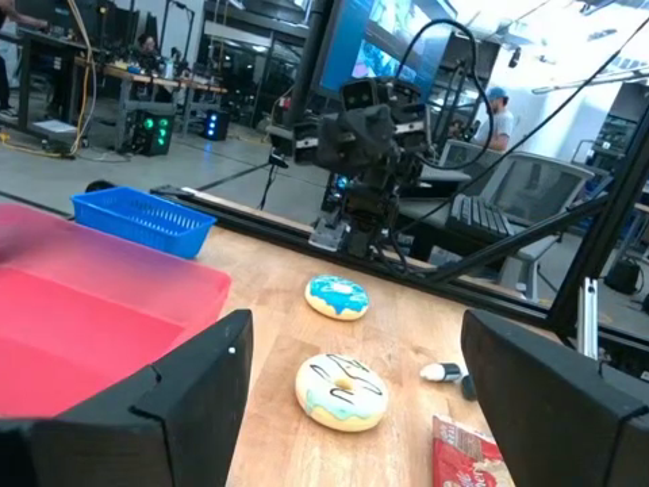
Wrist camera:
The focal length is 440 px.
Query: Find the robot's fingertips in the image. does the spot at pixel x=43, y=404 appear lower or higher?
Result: lower
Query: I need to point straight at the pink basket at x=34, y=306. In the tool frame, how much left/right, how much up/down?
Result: left 272 mm and down 132 mm
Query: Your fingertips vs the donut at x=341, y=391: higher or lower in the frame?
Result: higher
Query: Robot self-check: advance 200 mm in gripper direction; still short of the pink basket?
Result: yes
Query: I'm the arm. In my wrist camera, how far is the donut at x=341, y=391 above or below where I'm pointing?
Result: down 183 mm
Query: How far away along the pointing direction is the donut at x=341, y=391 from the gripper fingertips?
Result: approximately 209 mm
